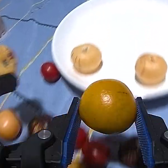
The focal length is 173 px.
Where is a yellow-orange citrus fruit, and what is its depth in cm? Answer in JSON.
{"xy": [107, 106], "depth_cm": 10.0}
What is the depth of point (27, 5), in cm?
47.0
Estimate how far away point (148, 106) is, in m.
0.208
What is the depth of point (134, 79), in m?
0.231
